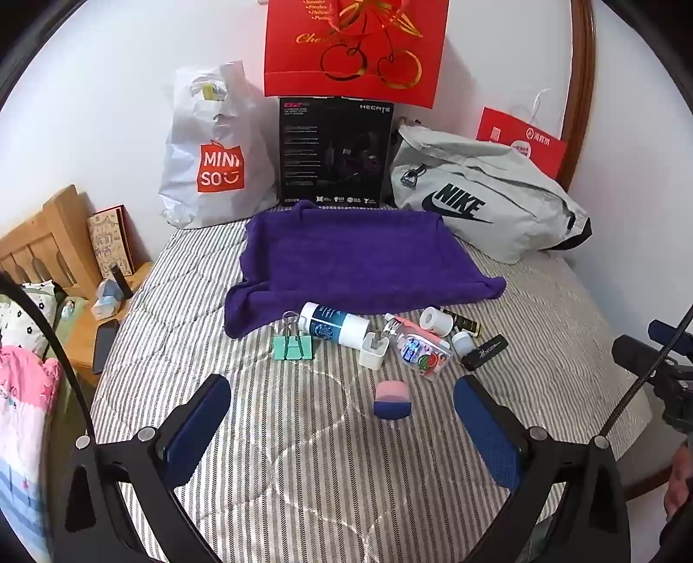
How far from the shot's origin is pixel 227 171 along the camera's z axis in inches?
14.97

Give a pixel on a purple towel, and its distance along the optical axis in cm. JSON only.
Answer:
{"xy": [355, 259], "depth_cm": 41.2}

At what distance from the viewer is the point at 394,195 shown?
54.8 cm

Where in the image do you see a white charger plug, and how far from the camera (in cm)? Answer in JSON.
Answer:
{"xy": [375, 348], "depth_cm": 27.3}

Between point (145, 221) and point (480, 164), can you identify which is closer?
point (480, 164)

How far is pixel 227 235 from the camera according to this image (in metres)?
0.455

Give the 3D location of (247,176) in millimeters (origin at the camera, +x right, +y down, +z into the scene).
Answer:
(-168, -216, 408)

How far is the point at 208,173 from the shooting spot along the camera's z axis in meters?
0.378

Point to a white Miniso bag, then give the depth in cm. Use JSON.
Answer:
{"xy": [216, 151], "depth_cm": 35.7}

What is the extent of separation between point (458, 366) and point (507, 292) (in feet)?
0.641

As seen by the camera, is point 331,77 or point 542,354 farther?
point 331,77

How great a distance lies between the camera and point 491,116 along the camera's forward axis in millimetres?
432

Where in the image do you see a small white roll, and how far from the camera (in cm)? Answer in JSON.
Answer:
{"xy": [436, 321], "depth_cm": 30.2}

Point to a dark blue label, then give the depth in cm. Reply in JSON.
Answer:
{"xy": [333, 325], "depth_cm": 28.7}

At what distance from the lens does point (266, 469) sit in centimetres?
20.2

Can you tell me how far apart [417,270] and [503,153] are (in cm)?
31.0

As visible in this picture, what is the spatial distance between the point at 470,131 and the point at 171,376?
761mm

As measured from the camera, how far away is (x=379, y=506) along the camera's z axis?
18.2 cm

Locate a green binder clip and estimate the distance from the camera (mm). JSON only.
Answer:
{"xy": [293, 344], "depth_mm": 286}

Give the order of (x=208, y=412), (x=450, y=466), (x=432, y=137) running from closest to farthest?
(x=208, y=412), (x=450, y=466), (x=432, y=137)

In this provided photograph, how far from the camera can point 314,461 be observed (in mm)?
211

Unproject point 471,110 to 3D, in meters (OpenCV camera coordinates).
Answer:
(0.308, -0.456, 0.463)

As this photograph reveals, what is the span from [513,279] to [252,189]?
511 mm
